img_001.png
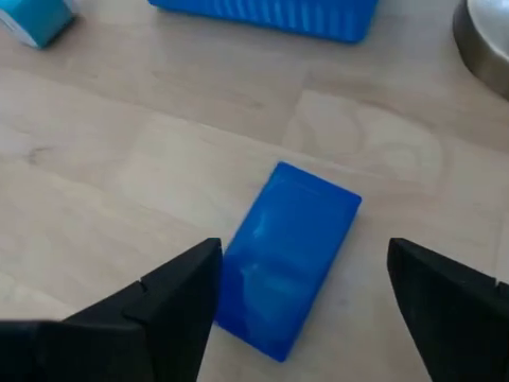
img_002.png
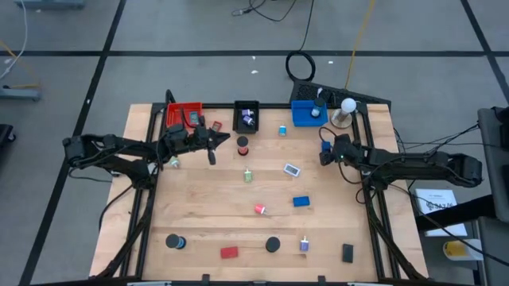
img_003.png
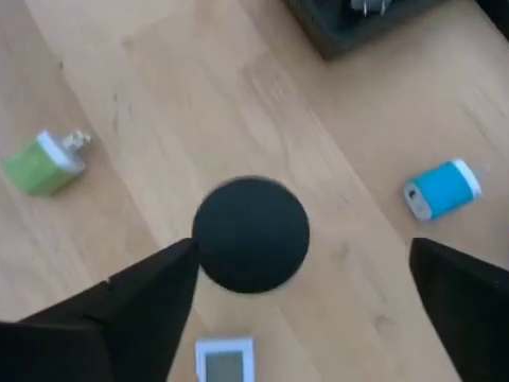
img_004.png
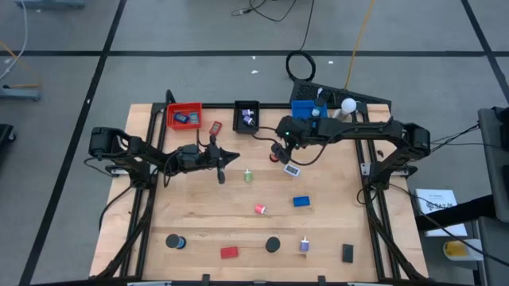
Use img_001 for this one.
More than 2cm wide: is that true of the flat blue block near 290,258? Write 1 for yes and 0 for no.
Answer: 1
